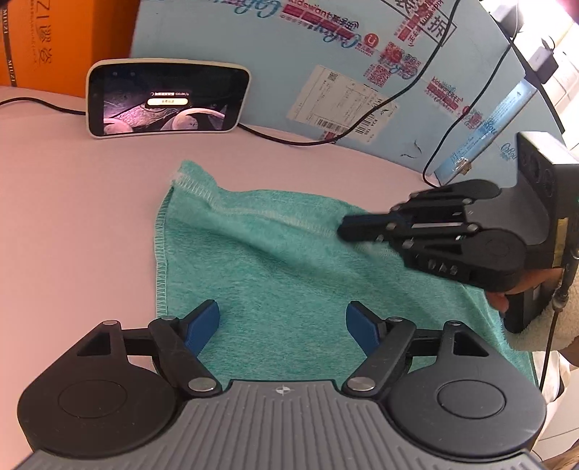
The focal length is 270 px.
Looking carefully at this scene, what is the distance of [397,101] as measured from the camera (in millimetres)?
277

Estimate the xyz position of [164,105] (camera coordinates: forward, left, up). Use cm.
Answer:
(20.3, 10.3, 12.0)

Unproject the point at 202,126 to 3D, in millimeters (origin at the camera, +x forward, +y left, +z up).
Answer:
(240, 77, 112)

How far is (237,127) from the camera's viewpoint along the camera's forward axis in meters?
0.270

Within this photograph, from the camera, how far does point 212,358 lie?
0.140 metres

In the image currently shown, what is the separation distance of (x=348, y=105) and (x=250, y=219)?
0.628ft

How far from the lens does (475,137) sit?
0.346 metres

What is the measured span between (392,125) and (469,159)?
0.196 m

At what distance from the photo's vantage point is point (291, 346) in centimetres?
16.6

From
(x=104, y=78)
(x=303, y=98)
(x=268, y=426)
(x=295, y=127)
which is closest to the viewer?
(x=268, y=426)

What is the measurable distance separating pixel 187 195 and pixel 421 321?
231mm

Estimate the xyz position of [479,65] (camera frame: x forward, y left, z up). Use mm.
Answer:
(220, -256, 225)

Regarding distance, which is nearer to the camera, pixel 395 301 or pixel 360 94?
pixel 395 301

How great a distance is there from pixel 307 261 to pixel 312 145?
15.4cm

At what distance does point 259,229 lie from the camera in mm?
193

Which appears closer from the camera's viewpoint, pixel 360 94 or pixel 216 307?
pixel 216 307

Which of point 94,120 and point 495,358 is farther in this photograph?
point 94,120

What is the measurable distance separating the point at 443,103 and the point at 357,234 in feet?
0.803

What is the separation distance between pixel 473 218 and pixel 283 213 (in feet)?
0.483

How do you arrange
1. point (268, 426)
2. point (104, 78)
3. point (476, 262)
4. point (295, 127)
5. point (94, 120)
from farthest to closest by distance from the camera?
point (295, 127)
point (94, 120)
point (104, 78)
point (476, 262)
point (268, 426)

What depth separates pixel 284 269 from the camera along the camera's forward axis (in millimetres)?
196

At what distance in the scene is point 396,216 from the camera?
8.08 inches

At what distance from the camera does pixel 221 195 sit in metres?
0.197
